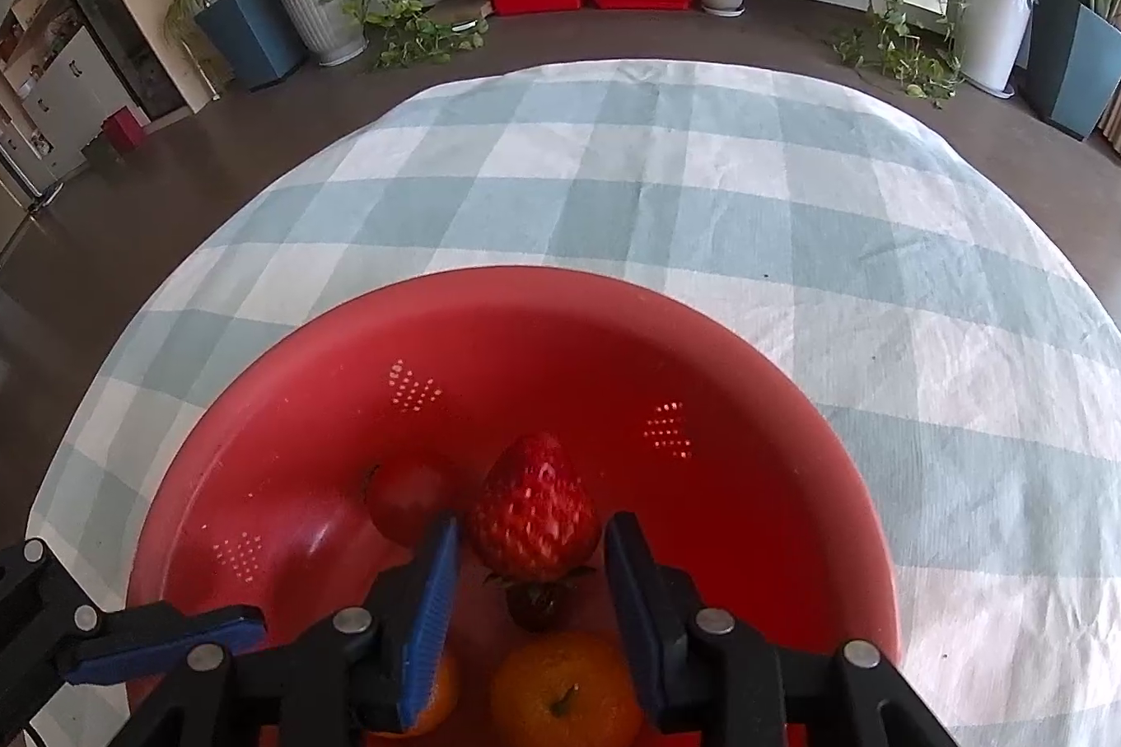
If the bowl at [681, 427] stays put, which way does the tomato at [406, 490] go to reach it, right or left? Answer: right
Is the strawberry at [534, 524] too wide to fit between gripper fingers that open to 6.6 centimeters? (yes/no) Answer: no
